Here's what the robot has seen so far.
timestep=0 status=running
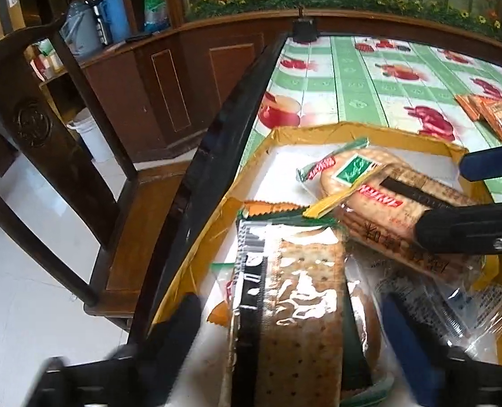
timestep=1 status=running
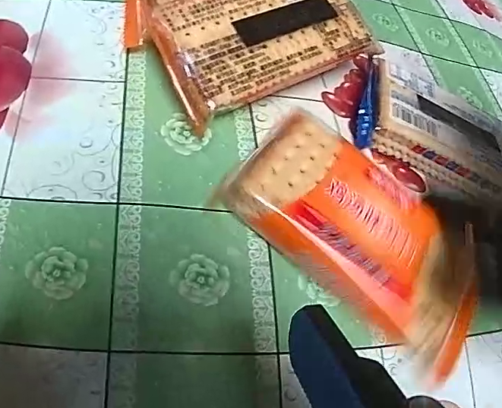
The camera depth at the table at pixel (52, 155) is 176 mm.
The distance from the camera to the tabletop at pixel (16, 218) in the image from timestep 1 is 157 mm.
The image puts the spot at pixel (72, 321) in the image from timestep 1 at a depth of 145 mm.
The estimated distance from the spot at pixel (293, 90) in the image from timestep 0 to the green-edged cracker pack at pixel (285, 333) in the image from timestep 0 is 350 mm.
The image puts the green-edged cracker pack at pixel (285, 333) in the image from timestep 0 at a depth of 95 mm.
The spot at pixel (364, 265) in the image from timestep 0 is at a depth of 131 mm.
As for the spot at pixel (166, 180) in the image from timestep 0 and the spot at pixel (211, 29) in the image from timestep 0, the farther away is the spot at pixel (211, 29) in the image from timestep 0.
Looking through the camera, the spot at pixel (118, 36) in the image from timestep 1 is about 224 mm away.
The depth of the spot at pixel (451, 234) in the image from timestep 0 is 80 mm.
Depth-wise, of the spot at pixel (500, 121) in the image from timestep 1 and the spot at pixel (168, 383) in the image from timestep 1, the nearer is the spot at pixel (168, 383) in the image from timestep 1.
